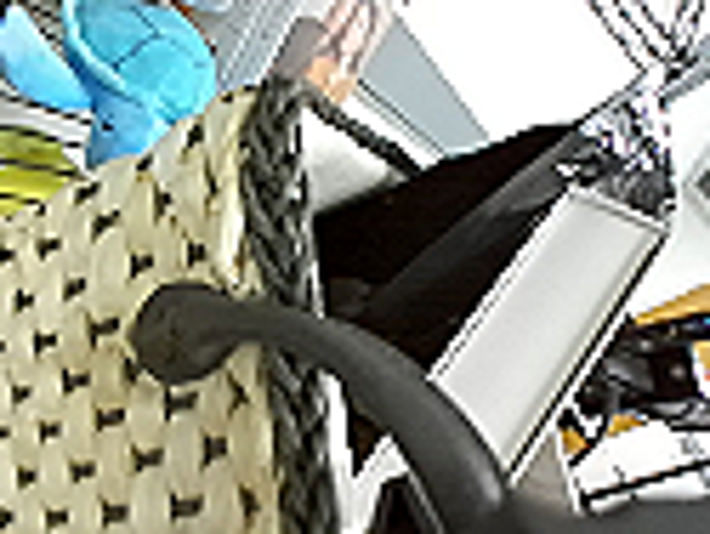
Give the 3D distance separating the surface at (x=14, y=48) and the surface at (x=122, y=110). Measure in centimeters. 7.7
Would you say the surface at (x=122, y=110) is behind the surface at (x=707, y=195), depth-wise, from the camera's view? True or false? False
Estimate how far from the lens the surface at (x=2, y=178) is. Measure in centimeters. 46.3
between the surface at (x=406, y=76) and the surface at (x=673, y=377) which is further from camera surface at (x=406, y=76)
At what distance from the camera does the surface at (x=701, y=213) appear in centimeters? 366.2
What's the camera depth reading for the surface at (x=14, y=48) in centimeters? 34.3
